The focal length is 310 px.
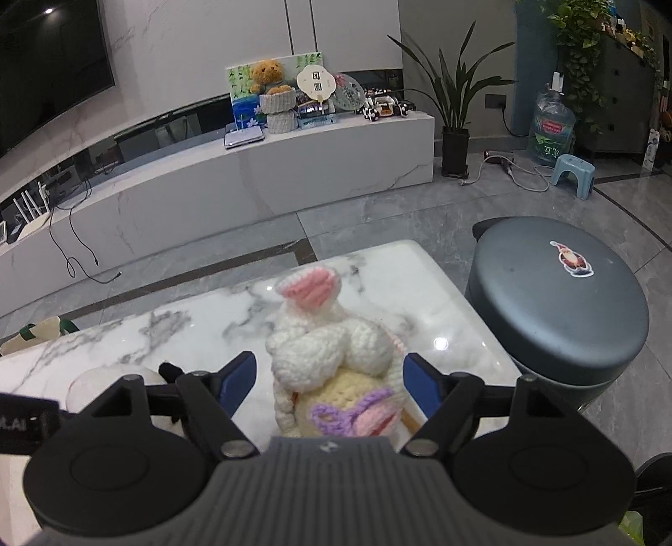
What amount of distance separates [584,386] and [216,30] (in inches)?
56.14

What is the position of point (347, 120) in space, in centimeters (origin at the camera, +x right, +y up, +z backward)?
(6.6, 64.0, -112.6)

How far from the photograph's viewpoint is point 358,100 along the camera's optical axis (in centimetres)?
114.3

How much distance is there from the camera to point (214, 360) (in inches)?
9.50

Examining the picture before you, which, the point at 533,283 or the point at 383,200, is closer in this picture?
the point at 533,283

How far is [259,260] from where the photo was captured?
1.017 meters

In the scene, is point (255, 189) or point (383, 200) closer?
point (255, 189)

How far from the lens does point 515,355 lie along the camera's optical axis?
0.253 meters

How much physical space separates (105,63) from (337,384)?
4.326ft

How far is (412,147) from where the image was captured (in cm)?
117.6

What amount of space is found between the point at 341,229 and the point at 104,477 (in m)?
1.077

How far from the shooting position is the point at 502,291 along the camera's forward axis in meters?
0.274

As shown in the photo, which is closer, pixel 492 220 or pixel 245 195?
pixel 492 220

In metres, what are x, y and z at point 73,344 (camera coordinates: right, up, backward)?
(-0.293, -0.071, -0.266)

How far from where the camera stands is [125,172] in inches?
43.70

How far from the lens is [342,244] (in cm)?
102.8

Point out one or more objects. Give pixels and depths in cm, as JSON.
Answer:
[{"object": "round grey bin", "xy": [559, 303], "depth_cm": 24.4}, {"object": "knitted white bunny", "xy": [332, 357], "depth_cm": 14.5}]

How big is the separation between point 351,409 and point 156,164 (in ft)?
4.271
